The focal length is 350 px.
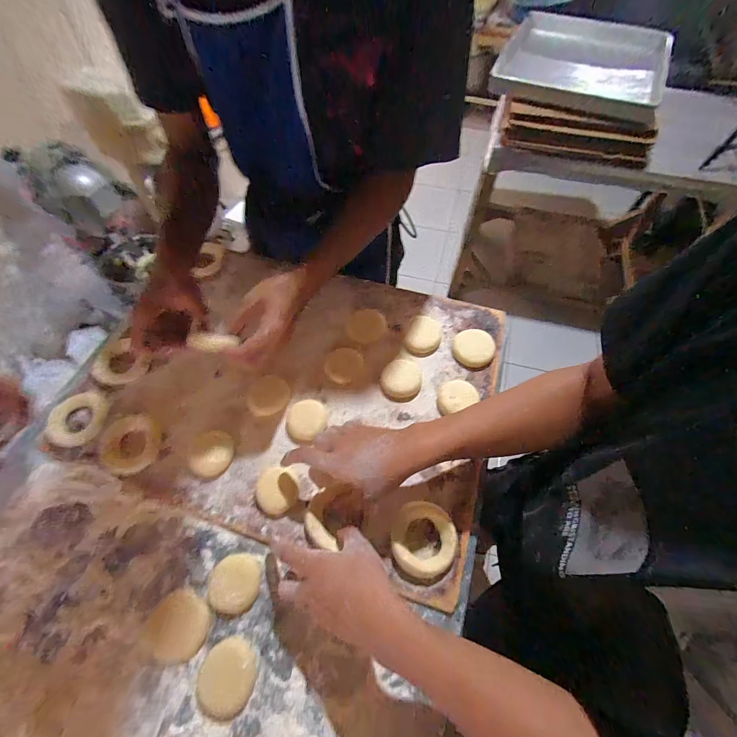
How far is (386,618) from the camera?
30.2 cm

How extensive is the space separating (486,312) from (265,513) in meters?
0.44

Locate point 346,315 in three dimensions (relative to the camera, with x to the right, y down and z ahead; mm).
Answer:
(-35, -83, 543)

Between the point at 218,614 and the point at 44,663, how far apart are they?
18.1 centimetres

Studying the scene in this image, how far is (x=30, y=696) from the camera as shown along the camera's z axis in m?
0.35

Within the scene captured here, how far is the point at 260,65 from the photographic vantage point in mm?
420

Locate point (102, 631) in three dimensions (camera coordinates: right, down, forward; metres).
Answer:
(-0.294, 0.291, 0.382)

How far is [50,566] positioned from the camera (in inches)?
16.20

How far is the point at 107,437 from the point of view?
1.549ft

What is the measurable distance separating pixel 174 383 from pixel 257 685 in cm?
38.2

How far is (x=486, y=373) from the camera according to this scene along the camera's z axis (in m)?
0.51

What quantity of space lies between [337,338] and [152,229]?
133.2cm

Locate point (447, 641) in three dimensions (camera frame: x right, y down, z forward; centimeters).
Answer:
(6.7, 23.2, 29.4)

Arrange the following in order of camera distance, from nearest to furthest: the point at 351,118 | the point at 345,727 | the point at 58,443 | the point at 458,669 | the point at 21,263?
the point at 458,669 < the point at 345,727 < the point at 351,118 < the point at 58,443 < the point at 21,263

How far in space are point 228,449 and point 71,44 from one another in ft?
5.51

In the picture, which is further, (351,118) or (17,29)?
(17,29)

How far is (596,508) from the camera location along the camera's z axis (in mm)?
292

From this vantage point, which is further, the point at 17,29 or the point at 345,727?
the point at 17,29

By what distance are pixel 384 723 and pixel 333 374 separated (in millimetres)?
390

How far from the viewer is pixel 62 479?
454 millimetres

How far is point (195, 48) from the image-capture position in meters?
0.41

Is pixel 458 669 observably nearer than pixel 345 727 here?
Yes

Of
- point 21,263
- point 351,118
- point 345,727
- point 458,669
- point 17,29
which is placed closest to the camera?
point 458,669
